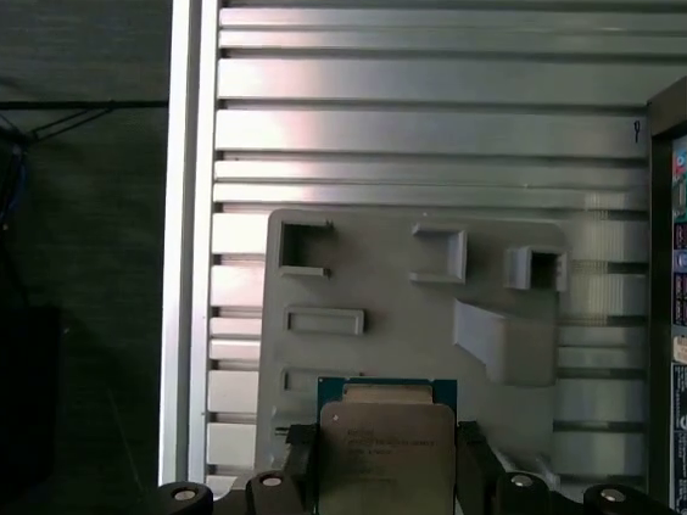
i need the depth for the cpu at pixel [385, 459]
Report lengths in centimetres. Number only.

15.0

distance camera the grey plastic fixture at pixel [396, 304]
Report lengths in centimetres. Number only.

35.7

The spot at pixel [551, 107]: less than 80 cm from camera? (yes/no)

Yes.

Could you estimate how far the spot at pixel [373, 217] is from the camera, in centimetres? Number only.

36.0

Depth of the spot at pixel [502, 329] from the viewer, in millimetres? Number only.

217

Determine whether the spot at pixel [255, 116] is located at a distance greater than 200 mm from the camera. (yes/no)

Yes.

